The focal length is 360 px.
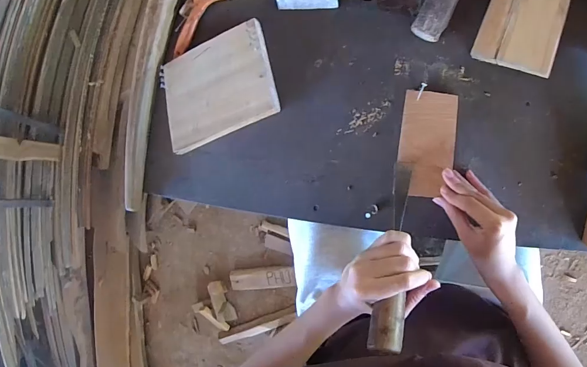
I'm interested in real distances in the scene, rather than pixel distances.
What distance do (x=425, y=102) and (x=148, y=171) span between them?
1.498 feet

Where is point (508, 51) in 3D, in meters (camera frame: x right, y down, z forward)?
(0.256, -0.168, 0.365)

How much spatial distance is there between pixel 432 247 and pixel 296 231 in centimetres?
38.7

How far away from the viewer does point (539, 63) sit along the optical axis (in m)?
0.341

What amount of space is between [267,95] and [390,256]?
27.0 cm

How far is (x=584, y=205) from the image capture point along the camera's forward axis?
0.360 metres

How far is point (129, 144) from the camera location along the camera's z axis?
547 mm

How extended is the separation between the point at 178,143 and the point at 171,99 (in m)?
0.067

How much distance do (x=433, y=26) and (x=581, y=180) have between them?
291 millimetres

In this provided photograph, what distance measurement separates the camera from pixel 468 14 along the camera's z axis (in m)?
0.407

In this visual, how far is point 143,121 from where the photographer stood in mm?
538

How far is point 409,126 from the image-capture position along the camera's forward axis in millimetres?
420

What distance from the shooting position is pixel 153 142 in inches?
22.42

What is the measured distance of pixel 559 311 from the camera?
0.955 meters

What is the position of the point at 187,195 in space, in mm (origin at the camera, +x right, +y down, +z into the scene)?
(-169, 18, 551)

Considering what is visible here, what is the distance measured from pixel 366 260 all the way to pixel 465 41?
0.315 metres

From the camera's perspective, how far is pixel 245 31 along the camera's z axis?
1.525 feet

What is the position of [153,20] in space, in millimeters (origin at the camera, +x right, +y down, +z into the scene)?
(-247, -255, 517)
